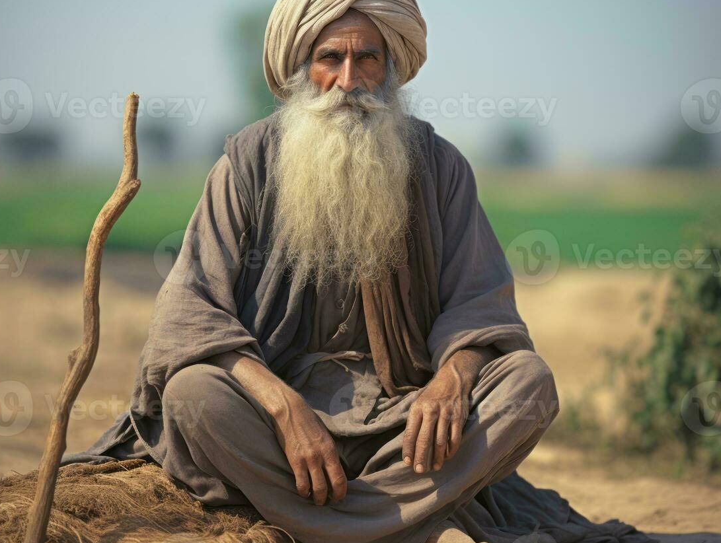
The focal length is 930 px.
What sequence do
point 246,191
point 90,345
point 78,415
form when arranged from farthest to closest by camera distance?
1. point 78,415
2. point 246,191
3. point 90,345

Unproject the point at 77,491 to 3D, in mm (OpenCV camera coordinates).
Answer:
(-1075, 835, 3512)

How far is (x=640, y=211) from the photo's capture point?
102ft

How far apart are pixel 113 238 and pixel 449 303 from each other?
17873mm

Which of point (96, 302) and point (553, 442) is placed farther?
point (553, 442)

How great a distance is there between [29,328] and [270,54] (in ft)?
23.9

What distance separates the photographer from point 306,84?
4.12 meters

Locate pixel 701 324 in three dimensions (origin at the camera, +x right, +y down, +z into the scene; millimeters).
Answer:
(2356, 363, 6455)

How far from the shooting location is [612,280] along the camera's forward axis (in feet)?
40.1

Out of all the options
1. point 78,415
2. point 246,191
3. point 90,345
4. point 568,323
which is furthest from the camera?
point 568,323

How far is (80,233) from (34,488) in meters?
18.7

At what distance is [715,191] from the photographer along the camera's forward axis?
22.3 feet

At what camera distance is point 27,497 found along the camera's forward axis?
136 inches

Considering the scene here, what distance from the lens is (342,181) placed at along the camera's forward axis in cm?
400

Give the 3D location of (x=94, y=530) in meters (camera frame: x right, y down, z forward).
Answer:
(-0.96, 0.93, 3.33)

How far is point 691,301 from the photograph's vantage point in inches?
254

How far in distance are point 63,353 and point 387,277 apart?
683cm

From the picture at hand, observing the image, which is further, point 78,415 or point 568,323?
point 568,323

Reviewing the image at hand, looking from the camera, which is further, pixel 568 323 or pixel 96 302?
pixel 568 323

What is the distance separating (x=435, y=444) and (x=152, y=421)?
1.19m

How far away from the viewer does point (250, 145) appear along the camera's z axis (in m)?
4.01

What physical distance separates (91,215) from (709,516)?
68.6ft

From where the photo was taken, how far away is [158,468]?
3739 mm
